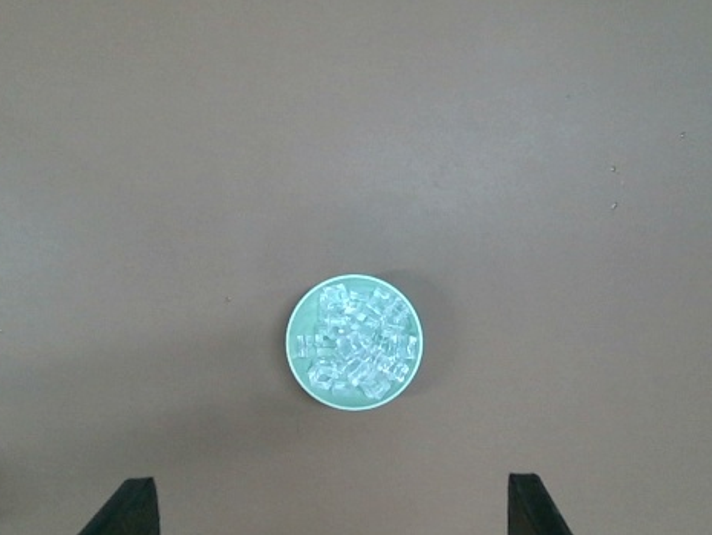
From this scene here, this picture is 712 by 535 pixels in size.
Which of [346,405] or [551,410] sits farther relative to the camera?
[551,410]

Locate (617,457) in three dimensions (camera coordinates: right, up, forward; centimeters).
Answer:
(28.4, -20.6, 63.0)

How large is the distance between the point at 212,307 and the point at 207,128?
7.38 inches

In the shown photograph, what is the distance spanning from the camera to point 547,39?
0.606 meters

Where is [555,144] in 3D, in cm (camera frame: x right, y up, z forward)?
(20.8, 12.8, 61.2)

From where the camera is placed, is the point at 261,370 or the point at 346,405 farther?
the point at 261,370

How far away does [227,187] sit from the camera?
62.4cm

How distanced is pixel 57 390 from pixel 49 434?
5.0 centimetres

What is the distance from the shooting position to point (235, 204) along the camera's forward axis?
625mm

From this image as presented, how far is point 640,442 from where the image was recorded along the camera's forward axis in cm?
62.8

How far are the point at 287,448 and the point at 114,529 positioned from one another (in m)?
0.532

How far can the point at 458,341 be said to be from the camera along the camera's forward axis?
627mm

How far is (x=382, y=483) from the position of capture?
2.092ft

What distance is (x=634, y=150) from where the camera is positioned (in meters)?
0.610

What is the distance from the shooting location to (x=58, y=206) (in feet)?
2.066

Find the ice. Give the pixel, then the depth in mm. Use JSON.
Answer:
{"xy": [357, 341], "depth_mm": 590}

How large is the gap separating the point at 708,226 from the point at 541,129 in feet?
0.674
